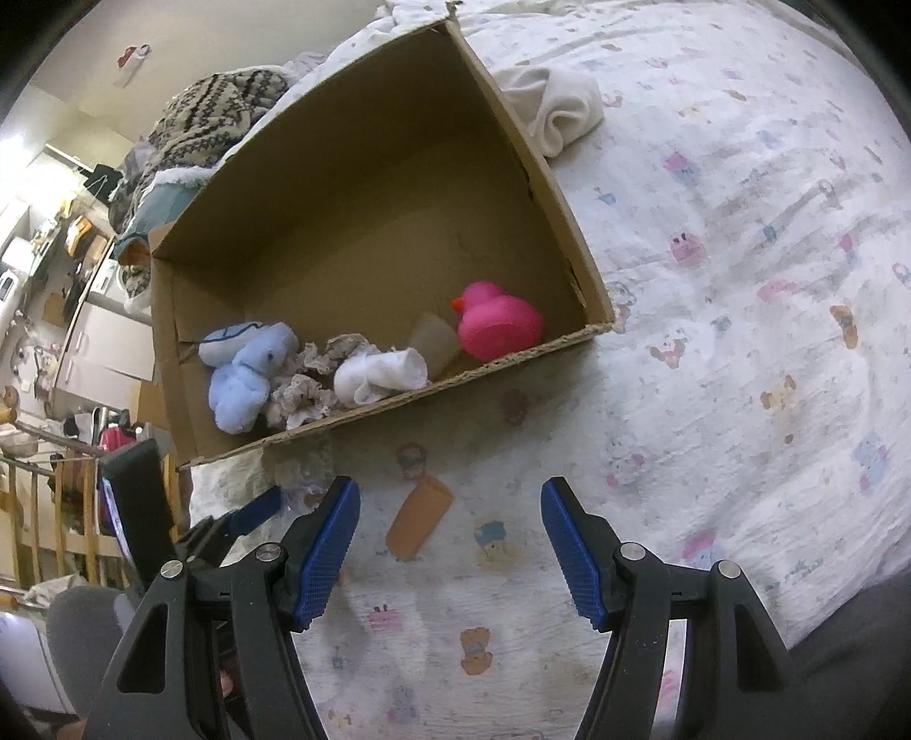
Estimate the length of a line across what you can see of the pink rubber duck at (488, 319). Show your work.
Physical size ≈ 4.0 cm
Endpoints: (458, 330), (531, 305)
Size in pixels = √((531 - 458)² + (330 - 305)²) = 77 px
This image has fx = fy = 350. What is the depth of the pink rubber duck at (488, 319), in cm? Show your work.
Distance = focal length × physical size / size in pixels = 350 × 4.0 / 77 = 18.2 cm
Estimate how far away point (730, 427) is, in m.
0.123
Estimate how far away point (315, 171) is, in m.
0.201
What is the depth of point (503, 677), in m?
0.132
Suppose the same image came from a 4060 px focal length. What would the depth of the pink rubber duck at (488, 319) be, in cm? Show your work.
Distance = focal length × physical size / size in pixels = 4060 × 4.0 / 77 = 210.9 cm
